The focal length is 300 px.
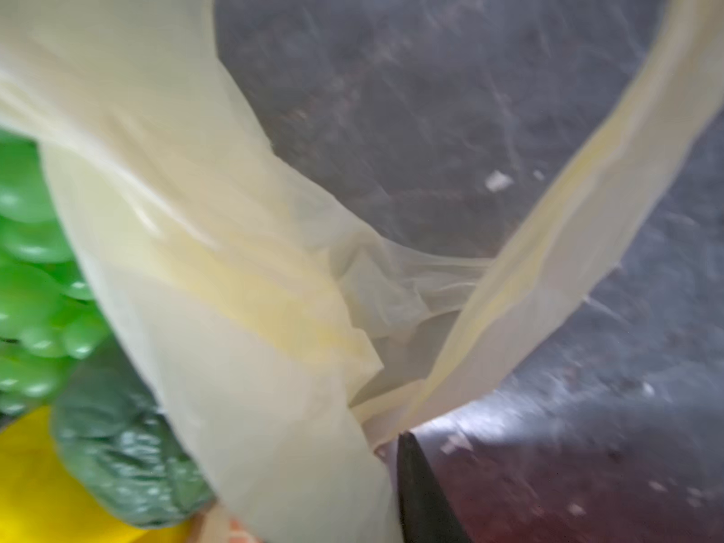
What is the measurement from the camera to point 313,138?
4.29 inches

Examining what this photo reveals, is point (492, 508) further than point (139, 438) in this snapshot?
Yes

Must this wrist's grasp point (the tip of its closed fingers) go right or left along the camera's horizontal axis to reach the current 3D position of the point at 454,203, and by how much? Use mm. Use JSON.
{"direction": "right", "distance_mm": 29}

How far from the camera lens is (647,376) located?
3.74 inches

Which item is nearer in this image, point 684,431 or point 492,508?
point 684,431

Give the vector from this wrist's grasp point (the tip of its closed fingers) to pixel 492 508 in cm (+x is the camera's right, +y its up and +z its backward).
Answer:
(4.9, -3.6, -2.2)

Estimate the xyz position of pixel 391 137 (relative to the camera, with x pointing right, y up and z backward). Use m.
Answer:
(0.010, 0.042, -0.102)

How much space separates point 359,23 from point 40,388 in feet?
0.547

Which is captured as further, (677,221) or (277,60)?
(277,60)

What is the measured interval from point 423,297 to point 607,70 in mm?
82

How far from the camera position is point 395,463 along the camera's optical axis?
89mm

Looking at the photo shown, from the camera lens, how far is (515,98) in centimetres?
9.1

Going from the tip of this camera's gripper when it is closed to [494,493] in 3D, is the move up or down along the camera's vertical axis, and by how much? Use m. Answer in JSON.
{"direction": "down", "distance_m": 0.029}

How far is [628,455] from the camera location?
0.101 meters

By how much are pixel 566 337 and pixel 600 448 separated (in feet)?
0.129

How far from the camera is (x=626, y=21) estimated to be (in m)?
0.081

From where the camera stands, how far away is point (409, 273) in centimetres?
10.8

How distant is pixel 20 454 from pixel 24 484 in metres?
0.010

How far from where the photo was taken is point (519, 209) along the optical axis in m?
0.096

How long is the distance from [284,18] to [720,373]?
0.175 m

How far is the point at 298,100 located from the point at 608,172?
10.2cm

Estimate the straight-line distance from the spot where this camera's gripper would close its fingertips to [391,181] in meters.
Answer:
0.081

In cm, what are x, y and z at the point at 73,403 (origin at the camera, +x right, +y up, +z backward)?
(-8.1, -3.5, -8.8)

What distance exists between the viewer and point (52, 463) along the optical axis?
10.2cm

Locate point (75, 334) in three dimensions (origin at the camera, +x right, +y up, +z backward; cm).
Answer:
(-9.6, -2.0, -10.5)
